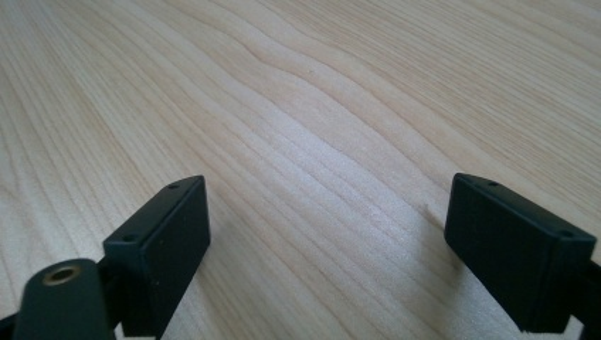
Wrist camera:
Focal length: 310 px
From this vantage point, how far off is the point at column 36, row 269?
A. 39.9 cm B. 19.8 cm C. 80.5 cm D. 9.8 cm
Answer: D
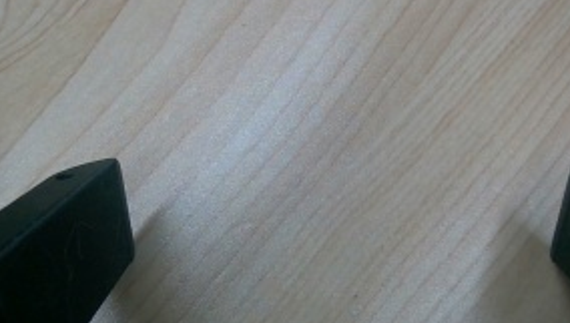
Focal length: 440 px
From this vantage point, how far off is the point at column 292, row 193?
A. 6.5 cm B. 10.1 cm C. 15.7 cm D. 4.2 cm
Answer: B
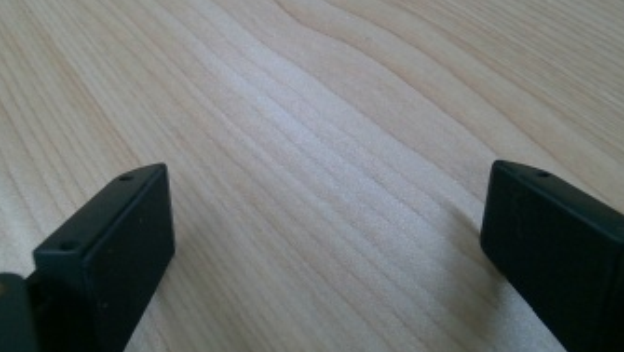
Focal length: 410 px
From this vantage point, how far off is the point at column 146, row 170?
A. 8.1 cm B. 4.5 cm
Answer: A
